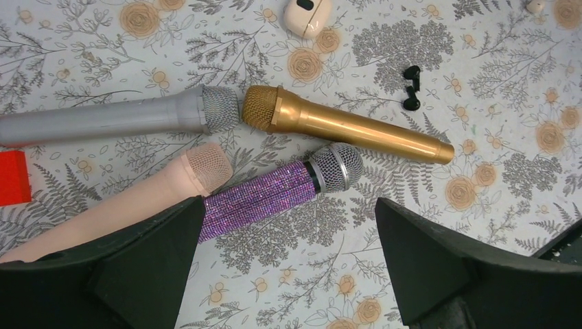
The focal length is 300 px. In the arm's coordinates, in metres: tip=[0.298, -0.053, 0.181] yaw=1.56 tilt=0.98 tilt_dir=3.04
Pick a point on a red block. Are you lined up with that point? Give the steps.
Red block: at (15, 185)
Going straight down, the gripper lands at: (271, 202)
Offset right in the picture: about -0.238 m
Offset up in the picture: about 0.015 m
Picture right, in the arm's axes = (cos(yaw), sin(yaw)) = (cos(1.56), sin(1.56)) = (0.011, 1.000)
Picture up, in the arm's axes = (-sin(yaw), cos(yaw)) = (-1.000, 0.011)
Move = offset right * picture right + offset up * picture up = -0.238 * (0.011, 1.000) + 0.015 * (-1.000, 0.011) = (-0.018, -0.238) m
Goal = tip + move = (0.298, -0.053) + (-0.018, -0.238) = (0.280, -0.291) m
Distance to move = sqrt((-0.018)^2 + (-0.238)^2) = 0.239 m
Lined up (within 0.02 m)? 0.239 >= 0.02, so no
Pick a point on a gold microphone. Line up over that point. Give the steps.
Gold microphone: at (277, 112)
Going straight down, the gripper lands at: (271, 202)
Offset right in the picture: about 0.004 m
Offset up in the picture: about 0.084 m
Picture right, in the arm's axes = (cos(yaw), sin(yaw)) = (cos(1.56), sin(1.56)) = (0.011, 1.000)
Picture up, in the arm's axes = (-sin(yaw), cos(yaw)) = (-1.000, 0.011)
Move = offset right * picture right + offset up * picture up = 0.004 * (0.011, 1.000) + 0.084 * (-1.000, 0.011) = (-0.084, 0.005) m
Goal = tip + move = (0.298, -0.053) + (-0.084, 0.005) = (0.214, -0.048) m
Distance to move = sqrt((-0.084)^2 + 0.005^2) = 0.084 m
Lined up already (within 0.02 m)? 0.084 >= 0.02, so no
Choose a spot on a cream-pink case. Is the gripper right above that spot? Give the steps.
Cream-pink case: at (306, 16)
Going straight down, the gripper lands at: (271, 202)
Offset right in the picture: about 0.036 m
Offset up in the picture: about 0.195 m
Picture right, in the arm's axes = (cos(yaw), sin(yaw)) = (cos(1.56), sin(1.56)) = (0.011, 1.000)
Picture up, in the arm's axes = (-sin(yaw), cos(yaw)) = (-1.000, 0.011)
Move = offset right * picture right + offset up * picture up = 0.036 * (0.011, 1.000) + 0.195 * (-1.000, 0.011) = (-0.195, 0.038) m
Goal = tip + move = (0.298, -0.053) + (-0.195, 0.038) = (0.103, -0.015) m
Distance to move = sqrt((-0.195)^2 + 0.038^2) = 0.199 m
Lined up (within 0.02 m)? 0.199 >= 0.02, so no
